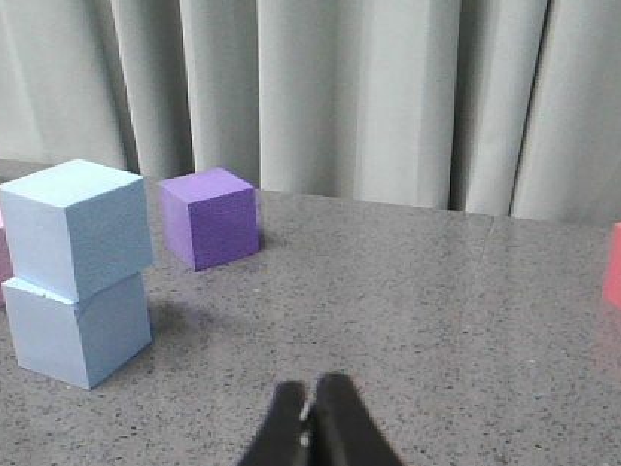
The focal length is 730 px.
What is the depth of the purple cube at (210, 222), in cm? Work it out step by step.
True size ≈ 8.0 cm
Edges: (204, 171), (215, 264)
Apparent size = √((215 - 204)² + (264 - 171)²) = 94 px
Distance = focal length × true size / apparent size = 730 × 8.0 / 94 = 62.1 cm
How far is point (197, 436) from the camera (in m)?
0.41
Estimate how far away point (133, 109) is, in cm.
78.1
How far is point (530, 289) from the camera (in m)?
0.55
